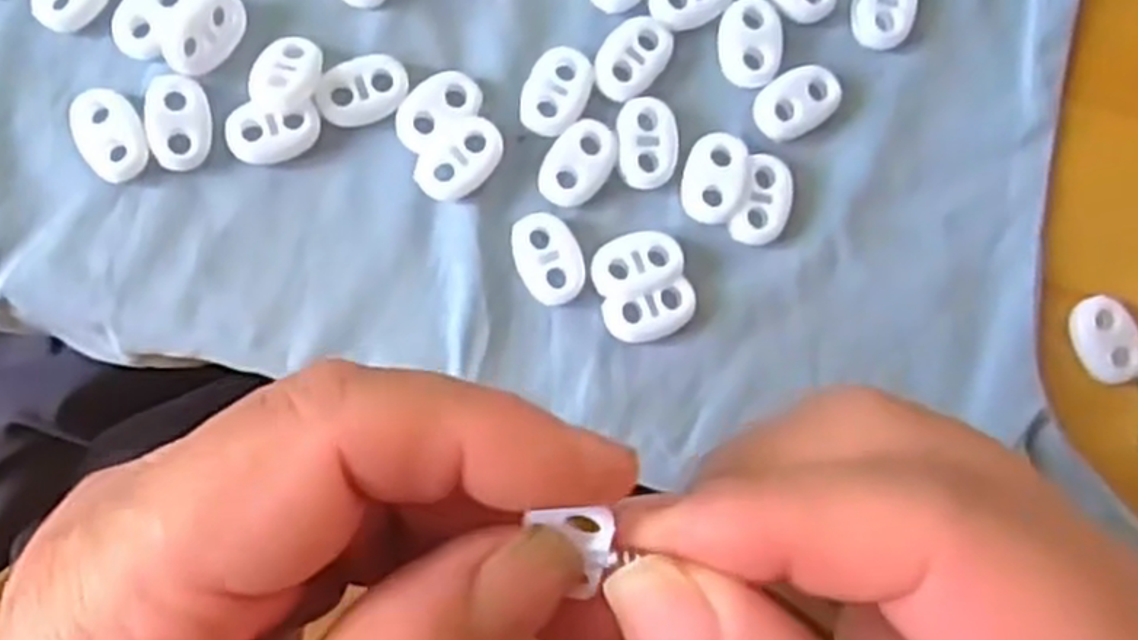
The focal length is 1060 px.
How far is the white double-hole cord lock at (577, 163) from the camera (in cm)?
25.5
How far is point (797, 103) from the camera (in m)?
0.259
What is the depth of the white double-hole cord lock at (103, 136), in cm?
24.9
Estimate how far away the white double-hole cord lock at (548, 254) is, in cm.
25.4
